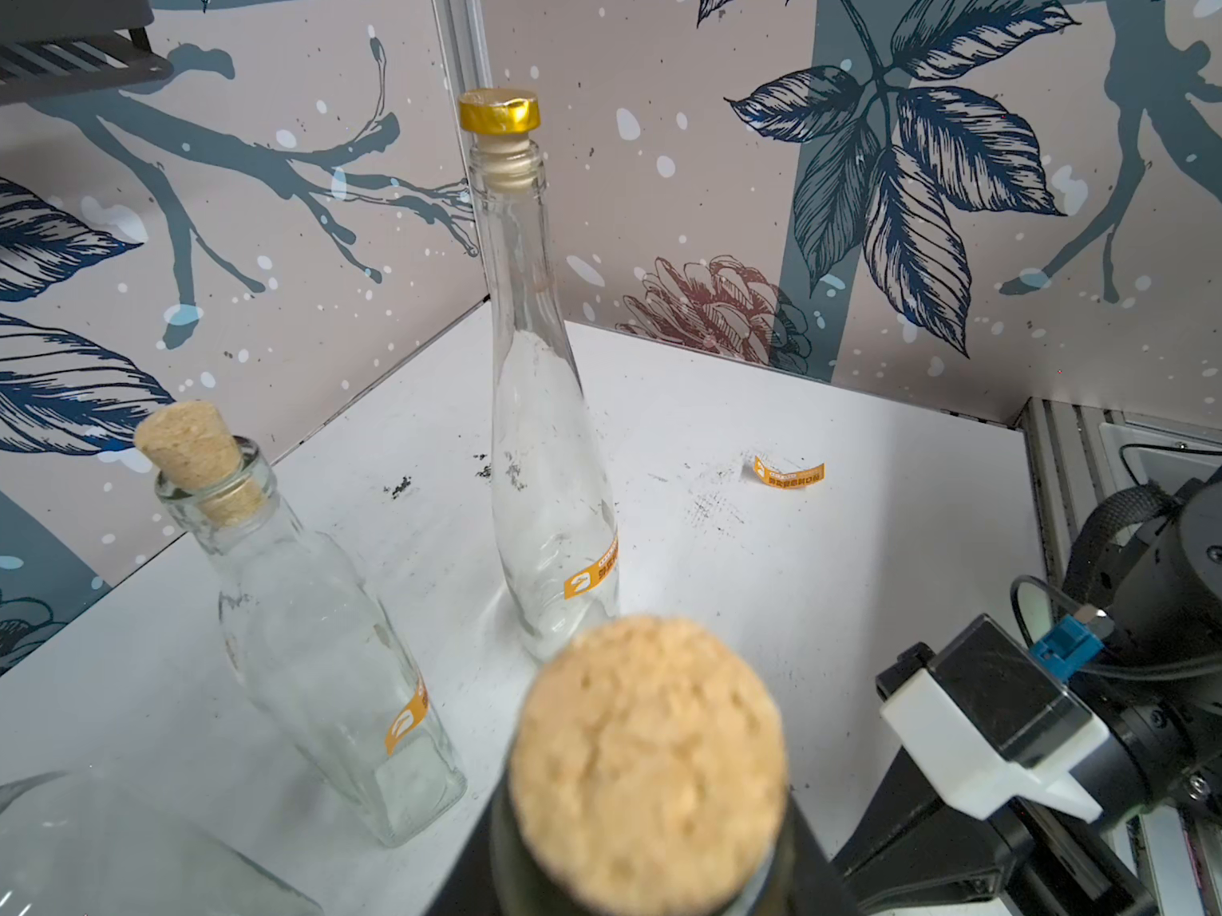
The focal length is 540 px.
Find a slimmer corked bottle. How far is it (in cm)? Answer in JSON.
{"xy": [318, 654], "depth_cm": 20.8}
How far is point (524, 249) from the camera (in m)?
0.224
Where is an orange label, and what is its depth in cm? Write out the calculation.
Position in the image: (595, 574)
Edges: (565, 598), (617, 550)
Size in the image = √((617 - 565)² + (598 - 550)²) = 71 px
True size ≈ 4.1 cm
Distance = focal length · true size / size in the image = 540 · 4.1 / 71 = 31.2 cm
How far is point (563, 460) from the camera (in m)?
0.283
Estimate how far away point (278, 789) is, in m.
0.339
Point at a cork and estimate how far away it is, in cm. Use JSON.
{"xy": [185, 438], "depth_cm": 15.9}
